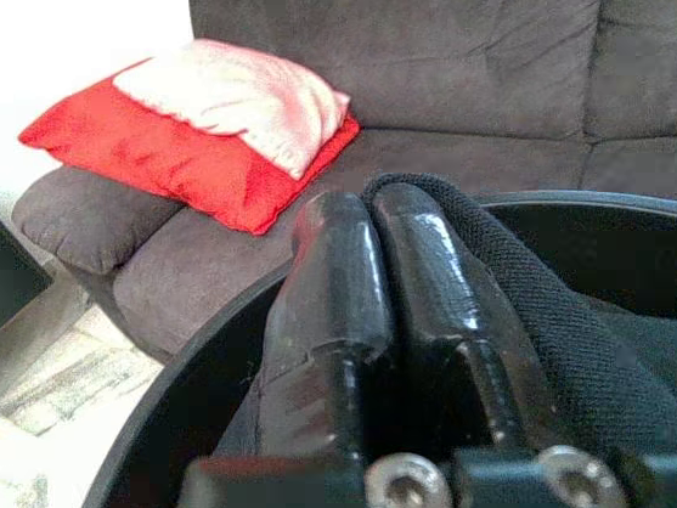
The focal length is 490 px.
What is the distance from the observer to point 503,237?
0.293ft

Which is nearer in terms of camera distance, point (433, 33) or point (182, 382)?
point (182, 382)

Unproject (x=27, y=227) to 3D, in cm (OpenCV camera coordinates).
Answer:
(-57.0, -4.8, 87.7)

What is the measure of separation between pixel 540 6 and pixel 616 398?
82.0 centimetres

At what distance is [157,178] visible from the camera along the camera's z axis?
85.4 centimetres

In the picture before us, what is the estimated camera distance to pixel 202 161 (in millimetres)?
809

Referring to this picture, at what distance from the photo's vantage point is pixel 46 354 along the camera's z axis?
127.8cm

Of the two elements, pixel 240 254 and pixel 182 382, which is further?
pixel 240 254

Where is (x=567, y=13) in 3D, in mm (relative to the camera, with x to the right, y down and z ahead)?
(340, -358, 729)

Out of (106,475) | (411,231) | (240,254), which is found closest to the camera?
(411,231)

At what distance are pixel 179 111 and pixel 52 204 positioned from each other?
29.0cm

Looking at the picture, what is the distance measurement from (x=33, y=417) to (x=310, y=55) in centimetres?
102.3

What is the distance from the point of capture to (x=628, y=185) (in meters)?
0.640

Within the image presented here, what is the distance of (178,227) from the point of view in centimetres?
86.9

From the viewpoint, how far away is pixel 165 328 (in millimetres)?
821

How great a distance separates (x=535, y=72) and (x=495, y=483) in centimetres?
82.4

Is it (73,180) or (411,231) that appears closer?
(411,231)

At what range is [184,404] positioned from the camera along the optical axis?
19.7 cm

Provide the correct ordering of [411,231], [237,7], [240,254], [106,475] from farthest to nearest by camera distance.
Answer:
[237,7] > [240,254] > [106,475] > [411,231]

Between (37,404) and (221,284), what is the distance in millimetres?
746

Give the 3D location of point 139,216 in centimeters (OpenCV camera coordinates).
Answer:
(-36.0, -6.7, 87.3)

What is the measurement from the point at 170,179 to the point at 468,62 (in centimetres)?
53.6

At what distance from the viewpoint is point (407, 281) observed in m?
0.071
